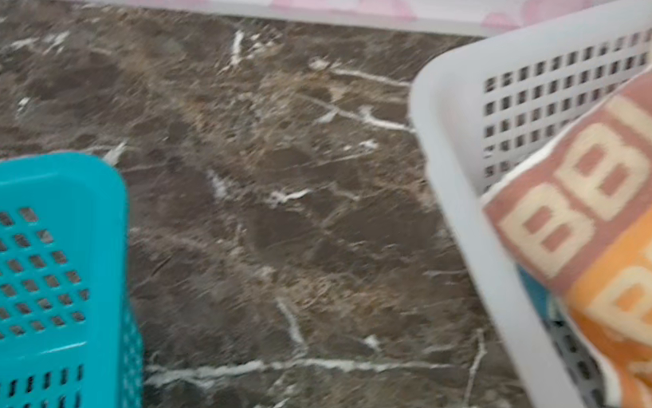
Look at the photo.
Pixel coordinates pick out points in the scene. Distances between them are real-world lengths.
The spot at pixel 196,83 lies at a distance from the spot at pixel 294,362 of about 9.4 inches.
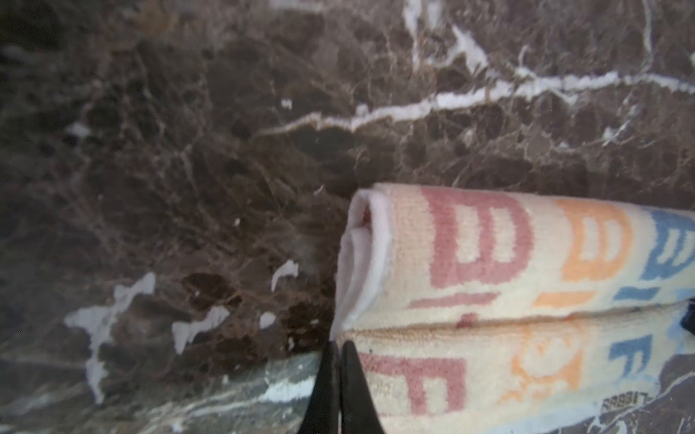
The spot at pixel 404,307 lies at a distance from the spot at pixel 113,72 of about 4.3 inches.
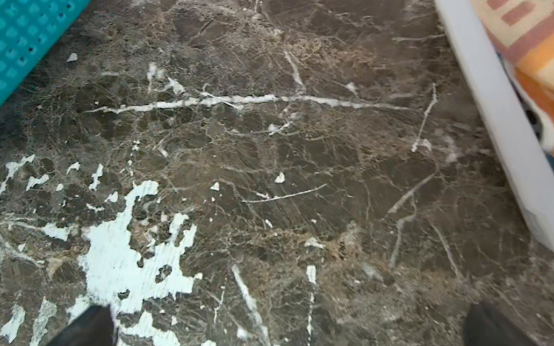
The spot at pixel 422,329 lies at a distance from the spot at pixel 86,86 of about 13.0 inches.
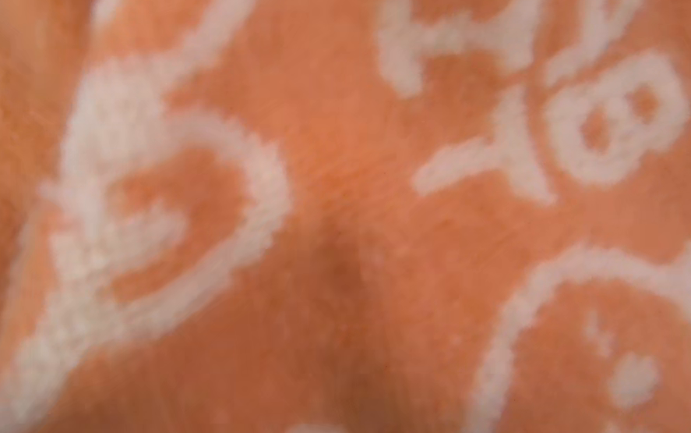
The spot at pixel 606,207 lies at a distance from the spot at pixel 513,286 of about 0.7 inches.
